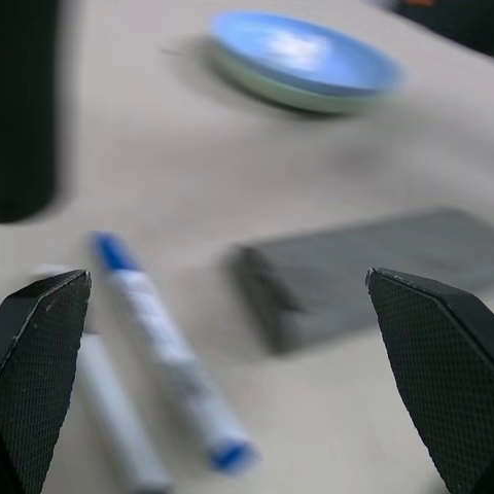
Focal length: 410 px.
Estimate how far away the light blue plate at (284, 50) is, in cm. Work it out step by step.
Actual size ≈ 18.1 cm
Opposite edges: (211, 29), (399, 83)
Apparent size = sqrt((399 - 211)^2 + (83 - 29)^2) = 196 px
Distance from the camera = focal length * actual size / apparent size = 410 * 18.1 / 196 = 37.9 cm
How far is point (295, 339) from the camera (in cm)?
17.2
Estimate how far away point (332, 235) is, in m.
0.204
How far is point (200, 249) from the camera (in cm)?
22.1
